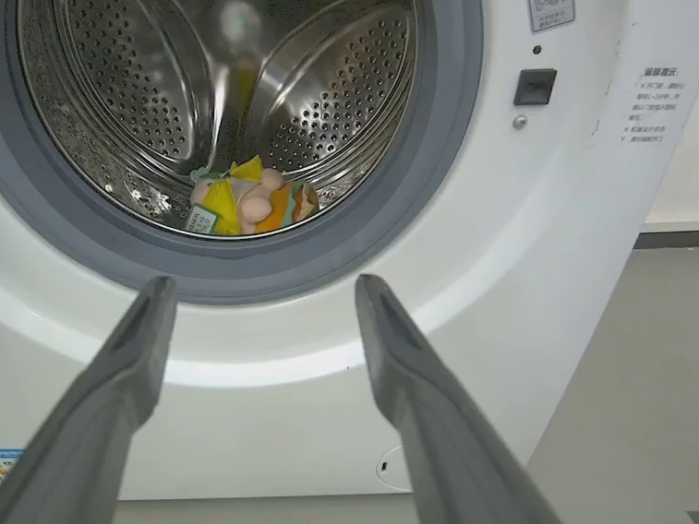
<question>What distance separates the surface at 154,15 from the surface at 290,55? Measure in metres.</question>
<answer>0.174 metres.</answer>
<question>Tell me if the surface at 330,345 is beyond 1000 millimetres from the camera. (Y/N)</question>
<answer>N.</answer>
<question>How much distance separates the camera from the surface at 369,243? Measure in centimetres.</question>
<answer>35.2 centimetres.</answer>
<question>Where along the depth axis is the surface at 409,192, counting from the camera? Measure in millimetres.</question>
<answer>334 millimetres.</answer>
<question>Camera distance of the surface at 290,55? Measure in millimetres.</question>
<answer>569 millimetres.</answer>
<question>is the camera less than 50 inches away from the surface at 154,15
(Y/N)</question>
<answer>Y.</answer>
